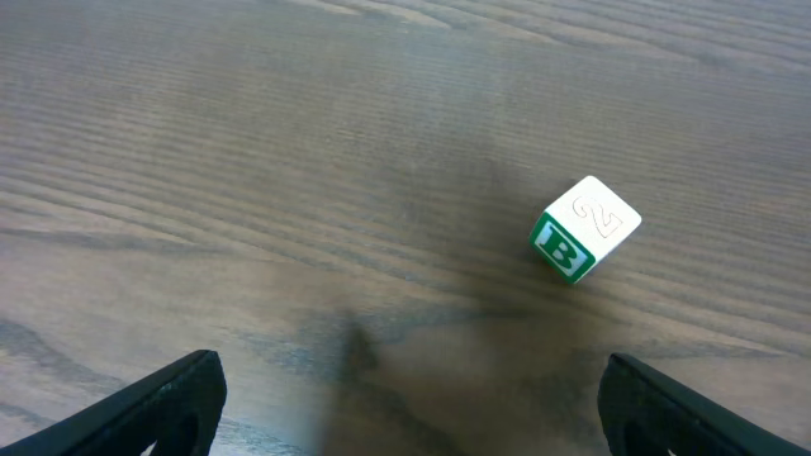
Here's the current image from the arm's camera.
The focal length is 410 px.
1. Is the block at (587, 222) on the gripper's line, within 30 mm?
No.
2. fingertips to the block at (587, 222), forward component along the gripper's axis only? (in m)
0.085
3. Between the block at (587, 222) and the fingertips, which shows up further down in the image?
The fingertips.
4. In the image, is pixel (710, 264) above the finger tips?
Yes.
